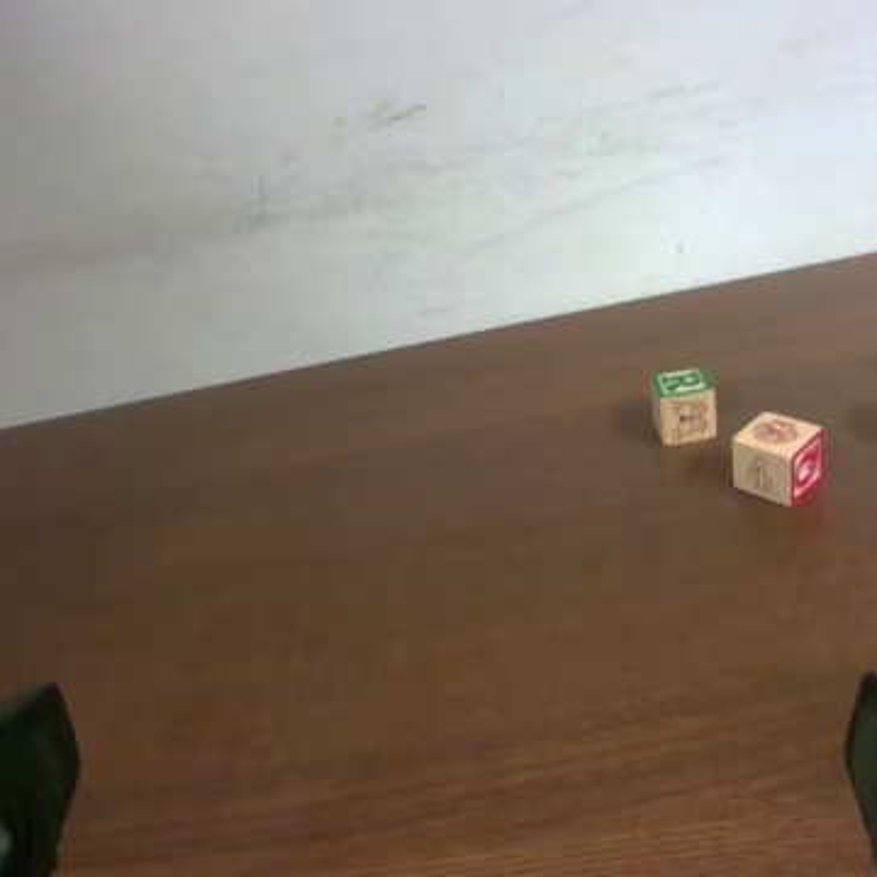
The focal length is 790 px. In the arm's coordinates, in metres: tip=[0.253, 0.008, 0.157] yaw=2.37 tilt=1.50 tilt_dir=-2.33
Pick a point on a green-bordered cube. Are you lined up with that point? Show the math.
Green-bordered cube: at (678, 388)
Spot straight below the gripper: below the image
Offset right in the image ≈ 0.088 m
Offset up in the image ≈ 0.317 m
Image right, in the arm's axes = (cos(yaw), sin(yaw)) = (cos(2.37), sin(2.37)) = (-0.717, 0.697)
Image up, in the arm's axes = (-sin(yaw), cos(yaw)) = (-0.697, -0.717)
Move = offset right × image right + offset up × image up = 0.088 × (-0.717, 0.697) + 0.317 × (-0.697, -0.717) = (-0.284, -0.166) m
New position = tip + move = (0.253, 0.008) + (-0.284, -0.166) = (-0.031, -0.158) m
Distance to move = √((-0.284)² + (-0.166)²) = 0.329 m
Lined up (within 0.02 m)? 0.329 ≥ 0.02, so no
